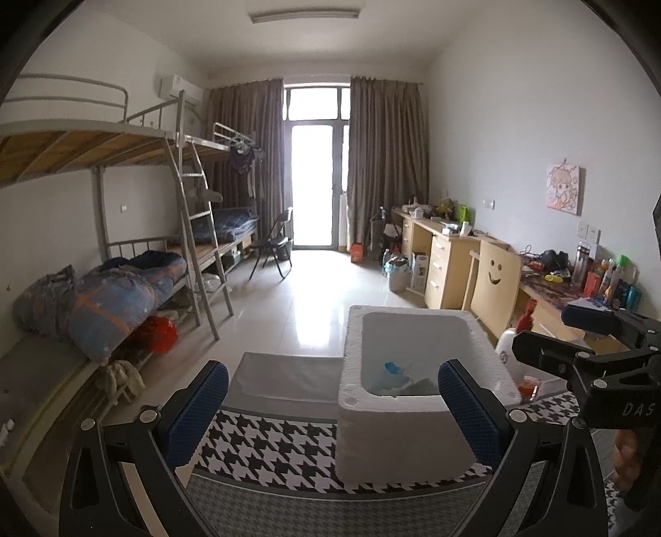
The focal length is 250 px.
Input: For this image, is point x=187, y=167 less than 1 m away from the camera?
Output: no
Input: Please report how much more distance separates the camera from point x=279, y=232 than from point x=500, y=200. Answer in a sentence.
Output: It's 1.45 m deeper.
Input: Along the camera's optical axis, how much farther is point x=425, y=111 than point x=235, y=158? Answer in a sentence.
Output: It's 0.56 m deeper.
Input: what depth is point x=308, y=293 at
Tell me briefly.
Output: Approximately 2.50 m.
